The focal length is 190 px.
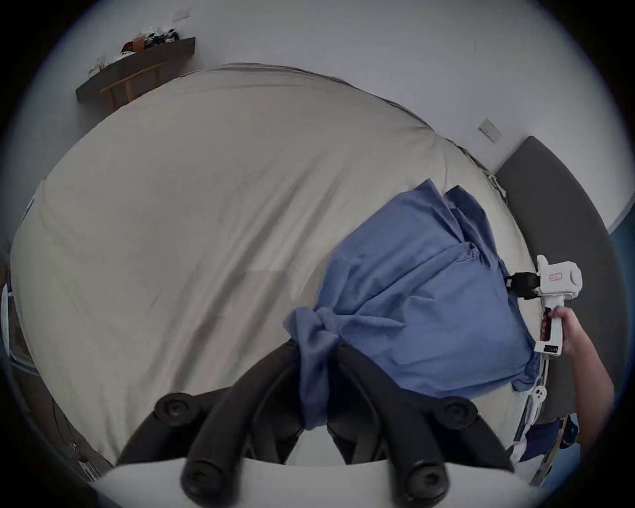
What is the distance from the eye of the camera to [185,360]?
12.3 centimetres

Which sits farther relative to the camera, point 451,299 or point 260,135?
point 260,135

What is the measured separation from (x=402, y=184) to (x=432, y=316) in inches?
9.79

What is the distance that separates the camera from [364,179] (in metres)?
0.299

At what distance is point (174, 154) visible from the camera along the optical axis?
0.222m

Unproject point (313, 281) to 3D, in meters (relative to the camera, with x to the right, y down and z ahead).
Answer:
(-0.005, 0.027, 0.191)

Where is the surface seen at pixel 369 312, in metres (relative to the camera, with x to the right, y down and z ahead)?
(0.055, 0.061, 0.190)

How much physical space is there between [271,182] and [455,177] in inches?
23.66

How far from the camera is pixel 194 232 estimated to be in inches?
7.03

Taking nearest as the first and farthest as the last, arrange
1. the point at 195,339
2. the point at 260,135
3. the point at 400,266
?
the point at 195,339
the point at 400,266
the point at 260,135

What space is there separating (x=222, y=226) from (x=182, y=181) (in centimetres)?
10.7

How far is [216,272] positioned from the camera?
0.551ft

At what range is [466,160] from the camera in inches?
29.42

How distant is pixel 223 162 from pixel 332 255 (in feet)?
0.688

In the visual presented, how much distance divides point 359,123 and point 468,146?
1021mm

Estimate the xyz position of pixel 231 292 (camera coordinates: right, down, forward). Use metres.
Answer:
(-0.082, 0.036, 0.163)

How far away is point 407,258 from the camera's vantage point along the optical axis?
24.5cm

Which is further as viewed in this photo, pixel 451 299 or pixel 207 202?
pixel 451 299

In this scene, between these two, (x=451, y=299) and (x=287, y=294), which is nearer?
(x=287, y=294)

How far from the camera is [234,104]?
1.126ft

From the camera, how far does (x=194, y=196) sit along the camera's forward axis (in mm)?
198

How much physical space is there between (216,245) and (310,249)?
102 millimetres

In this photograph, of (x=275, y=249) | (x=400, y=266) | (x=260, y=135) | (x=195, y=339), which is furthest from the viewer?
(x=260, y=135)
